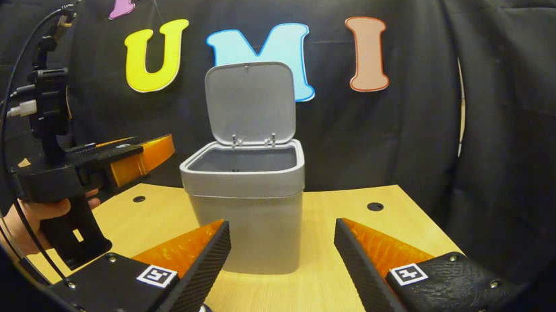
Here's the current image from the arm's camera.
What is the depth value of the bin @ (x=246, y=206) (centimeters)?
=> 31.6
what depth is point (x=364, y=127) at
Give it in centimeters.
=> 70.2
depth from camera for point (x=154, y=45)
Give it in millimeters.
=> 616
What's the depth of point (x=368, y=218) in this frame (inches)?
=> 22.4
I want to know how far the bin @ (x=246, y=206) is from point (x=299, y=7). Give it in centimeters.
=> 69.7
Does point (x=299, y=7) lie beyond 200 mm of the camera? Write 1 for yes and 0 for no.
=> 1
